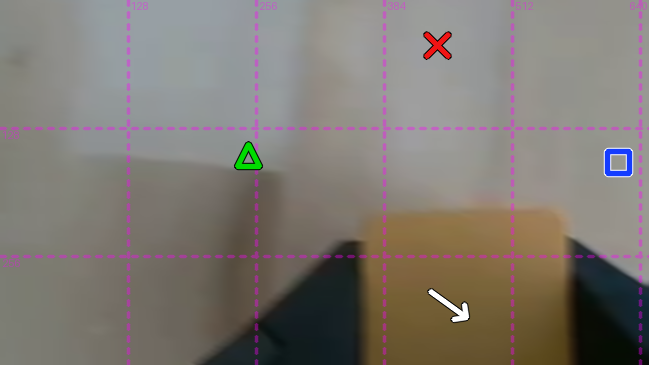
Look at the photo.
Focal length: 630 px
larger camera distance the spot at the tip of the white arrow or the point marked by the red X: point marked by the red X
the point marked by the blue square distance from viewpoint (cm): 12.8
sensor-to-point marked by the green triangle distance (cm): 13.2
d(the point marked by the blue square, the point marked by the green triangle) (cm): 7.8
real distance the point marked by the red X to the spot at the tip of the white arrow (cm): 6.7
